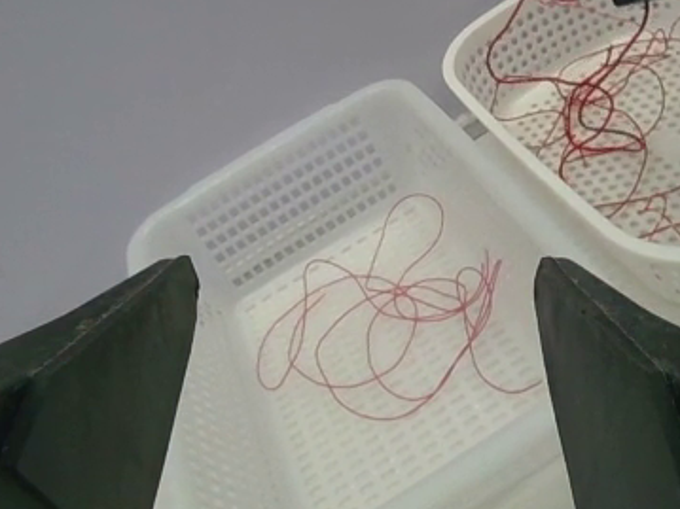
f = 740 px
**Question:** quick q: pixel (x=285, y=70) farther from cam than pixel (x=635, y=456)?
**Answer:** yes

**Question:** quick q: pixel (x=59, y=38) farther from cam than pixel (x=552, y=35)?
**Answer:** no

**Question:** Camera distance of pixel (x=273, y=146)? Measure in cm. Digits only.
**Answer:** 60.4

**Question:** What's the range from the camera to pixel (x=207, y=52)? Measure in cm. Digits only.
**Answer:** 57.8

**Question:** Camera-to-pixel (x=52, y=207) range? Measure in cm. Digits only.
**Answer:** 60.0

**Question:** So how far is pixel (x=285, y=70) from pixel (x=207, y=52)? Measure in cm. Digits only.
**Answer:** 6.7

